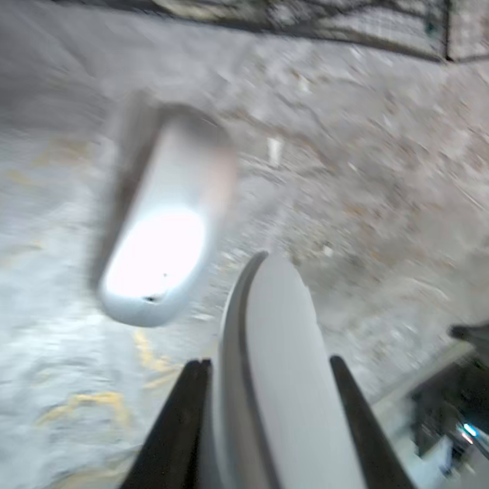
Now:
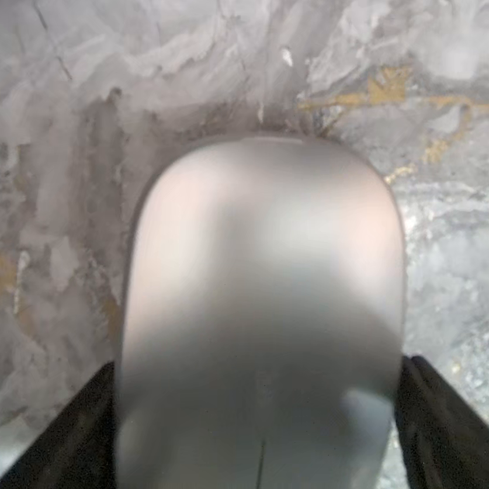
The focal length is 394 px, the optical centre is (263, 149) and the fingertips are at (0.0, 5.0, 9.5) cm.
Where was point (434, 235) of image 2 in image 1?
[244, 174]
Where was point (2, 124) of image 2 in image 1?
[103, 88]
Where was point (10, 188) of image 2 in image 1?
[96, 114]
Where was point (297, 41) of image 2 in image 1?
[211, 91]
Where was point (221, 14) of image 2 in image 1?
[189, 74]
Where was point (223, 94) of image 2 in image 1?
[186, 101]
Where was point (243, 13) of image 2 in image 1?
[196, 76]
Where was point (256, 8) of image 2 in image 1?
[201, 76]
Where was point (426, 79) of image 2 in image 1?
[249, 116]
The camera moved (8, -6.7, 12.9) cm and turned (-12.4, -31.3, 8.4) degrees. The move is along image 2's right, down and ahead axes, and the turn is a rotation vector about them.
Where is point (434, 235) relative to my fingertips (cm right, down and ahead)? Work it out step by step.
Same point in image 1: (244, 174)
Lens distortion: small
Corrected for the turn = (244, 174) rotated by (12.4, 31.3, -8.4) degrees = (476, 69)
Parallax in y = 69 - 235 = -166 px
Pixels from centre = 69 - 149 = -80 px
Depth = (focal length · move down - pixels from centre · move ahead) / parallax = (394 · (-6.7) - (-80) · 12.9) / (-166) = (-2639.8 - (-1032)) / (-166) = -1607.8 / (-166) = 9.7 cm
Right of the camera = (x - centre x) · depth / focal length = (434 - 263) · 9.7 / 394 = 4.2 cm
Down from the camera = (y - centre y) · depth / focal length = (235 - 149) · 9.7 / 394 = 2.1 cm
Offset = (right, down, depth) - fingertips = (4.2, 2.1, 9.7) - (0.0, 5.0, 9.5) = (4.2, -2.9, 0.2) cm
Between the fingers? no
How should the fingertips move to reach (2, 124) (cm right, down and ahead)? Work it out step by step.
Same point in image 1: (103, 88)
Lens distortion: small
Corrected for the turn = (103, 88) rotated by (12.4, 31.3, -8.4) degrees = (311, 10)
Parallax in x = 311 - 2 = 309 px
Pixels from centre = 311 - 263 = 48 px
Depth = (focal length · move right - pixels from centre · move ahead) / parallax = (394 · 8 - 48 · 12.9) / 309 = (3152 - 619.2) / 309 = 2532.8 / 309 = 8.2 cm
Right of the camera = (x - centre x) · depth / focal length = (2 - 263) · 8.2 / 394 = -5.4 cm
Down from the camera = (y - centre y) · depth / focal length = (124 - 149) · 8.2 / 394 = -0.5 cm
Offset = (right, down, depth) - fingertips = (-5.4, -0.5, 8.2) - (0.0, 5.0, 9.5) = (-5.4, -5.5, -1.3) cm
Between the fingers? no
